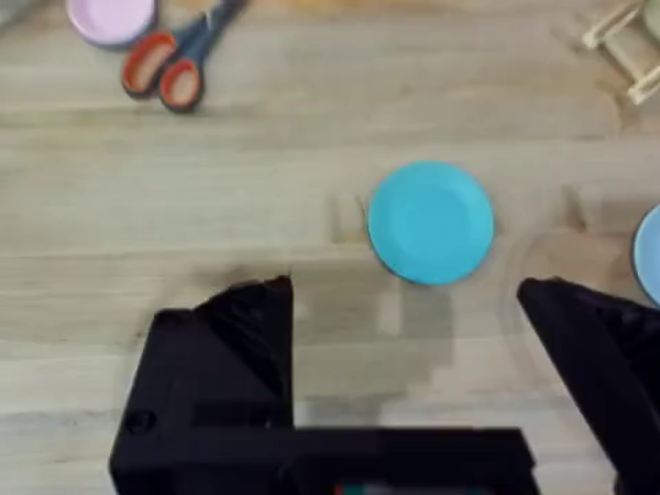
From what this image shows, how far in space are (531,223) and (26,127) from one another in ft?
1.571

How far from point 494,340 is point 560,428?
0.313ft

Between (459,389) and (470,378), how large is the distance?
14 millimetres

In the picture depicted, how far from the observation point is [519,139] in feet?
1.612

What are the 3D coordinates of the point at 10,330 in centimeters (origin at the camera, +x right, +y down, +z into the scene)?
(-28.3, 7.4, 42.3)

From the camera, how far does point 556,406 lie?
0.462 meters

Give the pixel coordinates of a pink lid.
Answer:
(112,17)

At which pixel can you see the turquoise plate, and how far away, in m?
(431, 222), 0.468 m

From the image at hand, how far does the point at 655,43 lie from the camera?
0.515 meters

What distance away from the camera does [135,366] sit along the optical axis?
0.430 m

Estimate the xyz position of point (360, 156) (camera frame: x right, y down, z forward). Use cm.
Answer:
(2.9, -8.6, 47.5)

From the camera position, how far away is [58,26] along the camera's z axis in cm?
46.6

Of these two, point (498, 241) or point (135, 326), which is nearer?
point (135, 326)

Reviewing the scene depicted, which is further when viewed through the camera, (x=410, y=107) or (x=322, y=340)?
(x=410, y=107)

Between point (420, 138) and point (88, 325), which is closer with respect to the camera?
point (88, 325)

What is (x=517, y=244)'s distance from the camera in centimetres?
47.7

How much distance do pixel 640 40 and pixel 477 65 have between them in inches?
6.38

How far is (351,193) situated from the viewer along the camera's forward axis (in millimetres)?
469

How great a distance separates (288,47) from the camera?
0.484 m
